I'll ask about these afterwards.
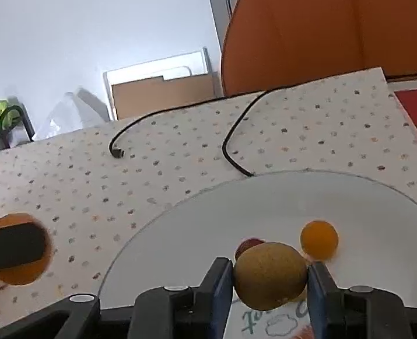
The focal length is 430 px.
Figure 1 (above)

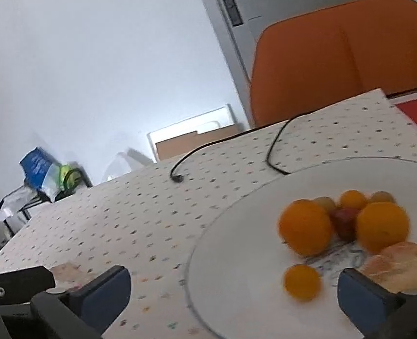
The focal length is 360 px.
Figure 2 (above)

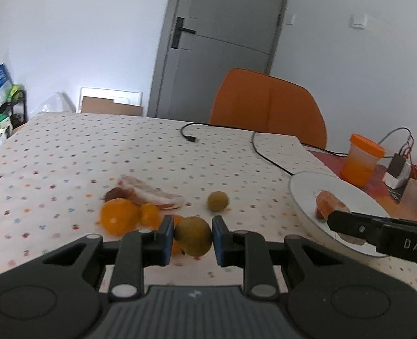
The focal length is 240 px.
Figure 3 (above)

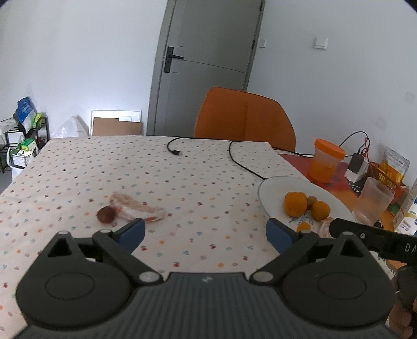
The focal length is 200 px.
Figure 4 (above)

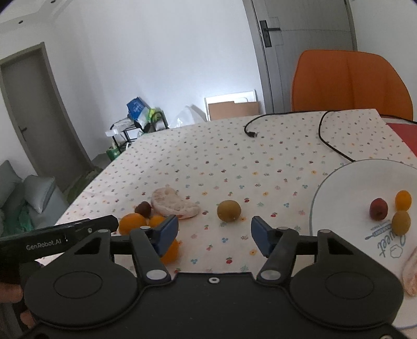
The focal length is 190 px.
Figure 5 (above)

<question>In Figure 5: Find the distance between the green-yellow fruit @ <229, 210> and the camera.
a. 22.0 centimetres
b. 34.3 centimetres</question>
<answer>a</answer>
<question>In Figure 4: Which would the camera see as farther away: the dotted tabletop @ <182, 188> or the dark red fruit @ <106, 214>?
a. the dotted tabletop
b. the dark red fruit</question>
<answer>a</answer>
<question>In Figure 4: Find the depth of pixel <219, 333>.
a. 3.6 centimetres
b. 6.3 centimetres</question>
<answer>a</answer>
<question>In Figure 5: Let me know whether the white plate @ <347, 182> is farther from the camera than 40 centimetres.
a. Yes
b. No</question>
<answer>b</answer>
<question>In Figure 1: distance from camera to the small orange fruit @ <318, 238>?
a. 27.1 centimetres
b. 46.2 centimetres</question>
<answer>a</answer>
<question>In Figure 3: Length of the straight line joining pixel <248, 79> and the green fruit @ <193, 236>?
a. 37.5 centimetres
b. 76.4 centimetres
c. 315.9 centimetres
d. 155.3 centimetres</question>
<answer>b</answer>
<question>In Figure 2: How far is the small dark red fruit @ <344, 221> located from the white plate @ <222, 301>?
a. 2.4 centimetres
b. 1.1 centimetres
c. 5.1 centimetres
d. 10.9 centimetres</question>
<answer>d</answer>
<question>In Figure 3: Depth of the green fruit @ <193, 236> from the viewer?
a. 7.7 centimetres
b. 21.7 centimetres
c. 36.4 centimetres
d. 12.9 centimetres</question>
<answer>d</answer>
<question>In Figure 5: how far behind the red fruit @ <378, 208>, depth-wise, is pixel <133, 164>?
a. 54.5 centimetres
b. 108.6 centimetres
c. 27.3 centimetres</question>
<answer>c</answer>
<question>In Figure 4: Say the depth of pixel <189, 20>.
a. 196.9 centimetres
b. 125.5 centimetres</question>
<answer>b</answer>
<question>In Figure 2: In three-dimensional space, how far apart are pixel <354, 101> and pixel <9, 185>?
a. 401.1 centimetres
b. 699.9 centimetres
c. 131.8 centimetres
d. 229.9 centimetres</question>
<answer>d</answer>
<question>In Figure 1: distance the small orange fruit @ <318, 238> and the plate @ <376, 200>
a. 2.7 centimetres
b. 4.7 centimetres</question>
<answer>b</answer>
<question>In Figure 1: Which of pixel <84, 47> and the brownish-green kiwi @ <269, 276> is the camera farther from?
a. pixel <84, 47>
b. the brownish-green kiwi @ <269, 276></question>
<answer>a</answer>
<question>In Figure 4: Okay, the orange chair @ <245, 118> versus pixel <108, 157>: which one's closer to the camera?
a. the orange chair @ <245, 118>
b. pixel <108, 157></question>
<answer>b</answer>
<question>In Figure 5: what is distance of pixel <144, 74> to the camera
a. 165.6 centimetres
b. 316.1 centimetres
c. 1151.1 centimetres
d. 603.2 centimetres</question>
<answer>a</answer>
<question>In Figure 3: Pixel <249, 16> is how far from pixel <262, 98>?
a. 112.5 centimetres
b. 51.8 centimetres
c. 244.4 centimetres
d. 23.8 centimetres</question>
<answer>a</answer>
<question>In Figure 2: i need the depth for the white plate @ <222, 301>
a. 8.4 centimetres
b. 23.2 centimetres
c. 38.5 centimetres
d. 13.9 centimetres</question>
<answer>b</answer>
